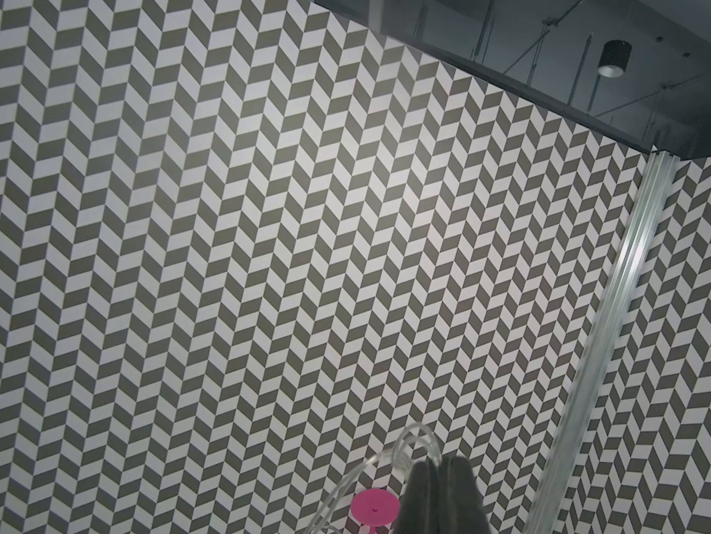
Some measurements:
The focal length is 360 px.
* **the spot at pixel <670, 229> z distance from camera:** 46.8 cm
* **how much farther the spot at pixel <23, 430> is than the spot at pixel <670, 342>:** 9.3 cm
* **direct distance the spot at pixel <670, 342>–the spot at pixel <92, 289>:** 74.4 cm
